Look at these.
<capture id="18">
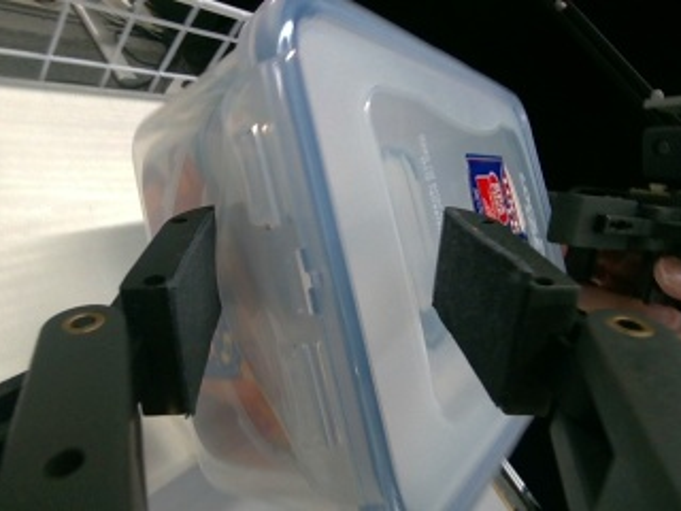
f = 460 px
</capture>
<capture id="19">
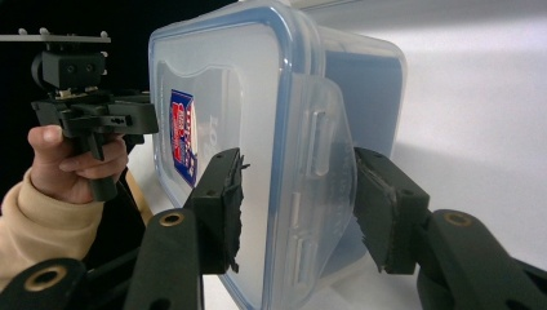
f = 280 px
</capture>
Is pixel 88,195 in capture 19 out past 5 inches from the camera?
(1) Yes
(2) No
1
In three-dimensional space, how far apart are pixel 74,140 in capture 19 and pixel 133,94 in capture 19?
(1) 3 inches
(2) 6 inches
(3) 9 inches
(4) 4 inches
1
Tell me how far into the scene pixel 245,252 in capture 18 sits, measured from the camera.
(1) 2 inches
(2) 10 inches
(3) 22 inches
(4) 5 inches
4
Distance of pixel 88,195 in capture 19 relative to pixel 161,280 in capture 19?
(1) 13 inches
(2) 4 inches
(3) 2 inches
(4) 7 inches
1
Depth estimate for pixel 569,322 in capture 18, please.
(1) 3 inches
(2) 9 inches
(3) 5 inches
1
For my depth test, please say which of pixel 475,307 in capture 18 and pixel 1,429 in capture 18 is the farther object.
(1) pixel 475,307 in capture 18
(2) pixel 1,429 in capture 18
1
